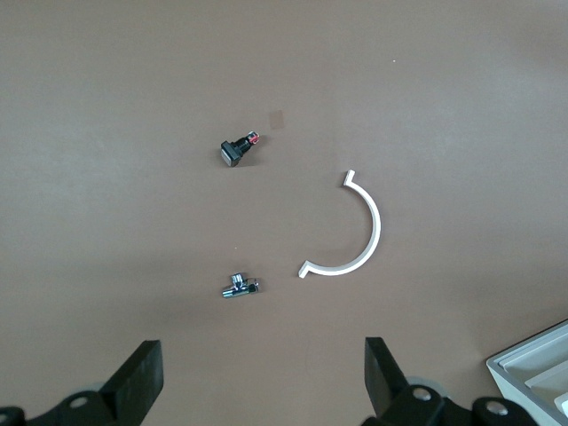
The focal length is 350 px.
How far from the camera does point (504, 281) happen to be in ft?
1.915

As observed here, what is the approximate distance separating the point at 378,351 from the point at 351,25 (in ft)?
1.842

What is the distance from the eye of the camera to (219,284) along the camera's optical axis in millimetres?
586

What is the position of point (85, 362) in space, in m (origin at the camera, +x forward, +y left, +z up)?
(0.593, 0.350, -0.254)

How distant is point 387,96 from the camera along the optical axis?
0.564 m

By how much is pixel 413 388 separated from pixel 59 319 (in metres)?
0.657

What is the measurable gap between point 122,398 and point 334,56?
22.23 inches

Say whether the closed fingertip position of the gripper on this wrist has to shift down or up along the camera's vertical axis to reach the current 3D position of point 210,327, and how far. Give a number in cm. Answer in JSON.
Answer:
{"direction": "down", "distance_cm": 12.7}

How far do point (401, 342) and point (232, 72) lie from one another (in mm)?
538

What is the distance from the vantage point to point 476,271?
583mm

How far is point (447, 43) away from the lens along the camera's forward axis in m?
0.557

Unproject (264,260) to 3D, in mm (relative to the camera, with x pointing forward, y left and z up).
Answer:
(583, 37, -74)

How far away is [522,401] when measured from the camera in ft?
1.620

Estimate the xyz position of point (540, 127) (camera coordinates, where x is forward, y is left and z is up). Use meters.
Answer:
(0.566, -0.422, 0.149)

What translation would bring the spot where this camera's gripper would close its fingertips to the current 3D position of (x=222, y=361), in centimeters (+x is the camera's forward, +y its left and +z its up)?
(43.1, 10.2, -18.9)

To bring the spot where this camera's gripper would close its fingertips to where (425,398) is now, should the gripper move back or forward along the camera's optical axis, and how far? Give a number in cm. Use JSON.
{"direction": "back", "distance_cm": 6.4}

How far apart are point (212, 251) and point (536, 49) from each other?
629 mm

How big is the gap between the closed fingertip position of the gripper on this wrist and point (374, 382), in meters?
0.055

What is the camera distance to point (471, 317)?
0.588m

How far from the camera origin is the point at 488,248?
0.580 meters

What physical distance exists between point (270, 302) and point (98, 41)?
1.692 ft

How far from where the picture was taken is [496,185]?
0.573 metres
